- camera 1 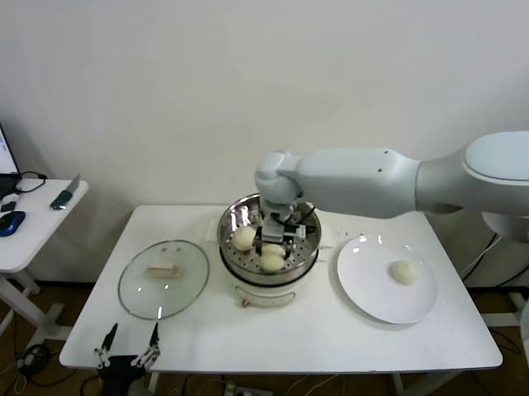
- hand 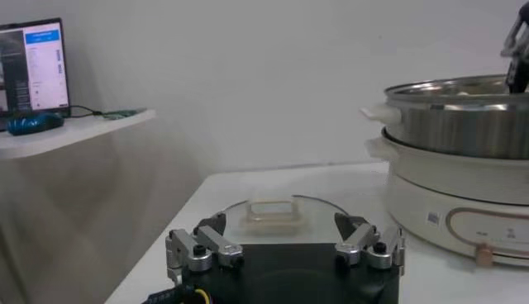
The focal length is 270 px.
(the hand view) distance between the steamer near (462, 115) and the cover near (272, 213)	30.7 centimeters
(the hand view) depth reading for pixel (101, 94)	80.8 centimeters
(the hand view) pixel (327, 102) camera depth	73.3 centimeters
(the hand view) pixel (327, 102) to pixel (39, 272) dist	121.6 centimeters
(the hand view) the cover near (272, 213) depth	47.2 centimeters
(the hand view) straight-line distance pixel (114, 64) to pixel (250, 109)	41.7 centimeters
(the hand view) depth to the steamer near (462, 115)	31.4 centimeters
